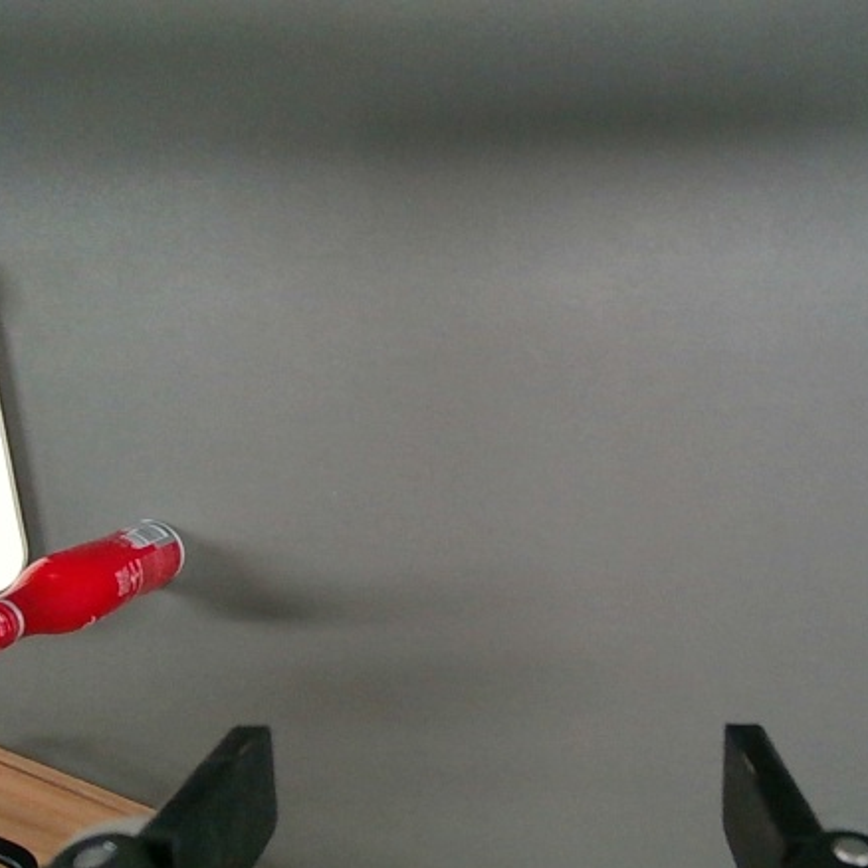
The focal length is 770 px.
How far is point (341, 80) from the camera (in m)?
0.552
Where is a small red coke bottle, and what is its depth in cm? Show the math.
Pixel: (82, 583)
Endpoints: (49, 555), (84, 626)
Size in the image = sqrt((84 - 49)**2 + (626 - 555)**2) = 79 px
Physical size ~ 5.1 cm
Depth = focal length * physical size / size in the image = 770 * 5.1 / 79 = 49.7 cm
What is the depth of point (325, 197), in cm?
56.1
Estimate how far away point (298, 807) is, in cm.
61.5
